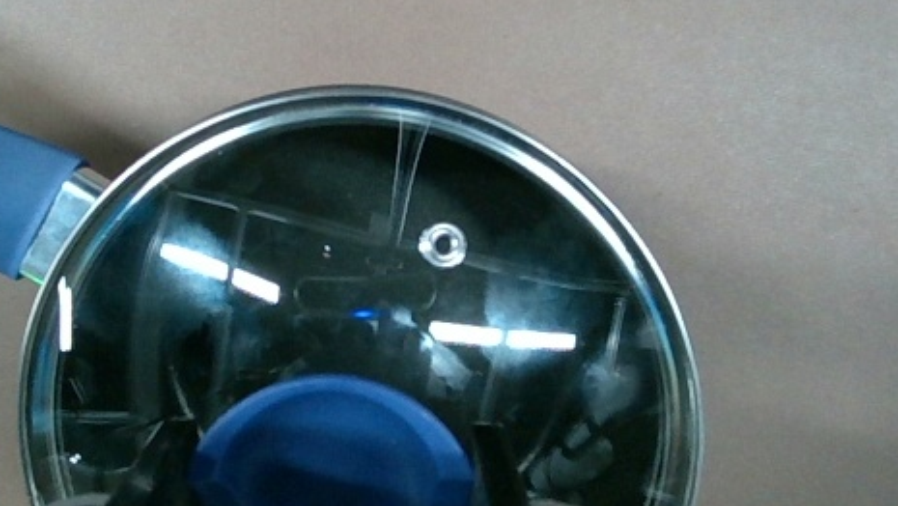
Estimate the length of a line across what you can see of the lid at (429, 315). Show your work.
Real size: about 15.9 cm
Endpoints: (45, 282), (685, 338)
Apparent size = sqrt((685 - 45)^2 + (338 - 282)^2) = 642 px
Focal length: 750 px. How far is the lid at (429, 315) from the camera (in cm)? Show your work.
Depth = focal length * real size / apparent size = 750 * 15.9 / 642 = 18.6 cm
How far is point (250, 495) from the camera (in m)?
0.149
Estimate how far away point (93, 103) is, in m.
0.268
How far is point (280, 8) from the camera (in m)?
0.262
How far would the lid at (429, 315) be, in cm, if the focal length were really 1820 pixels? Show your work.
Depth = focal length * real size / apparent size = 1820 * 15.9 / 642 = 45.1 cm
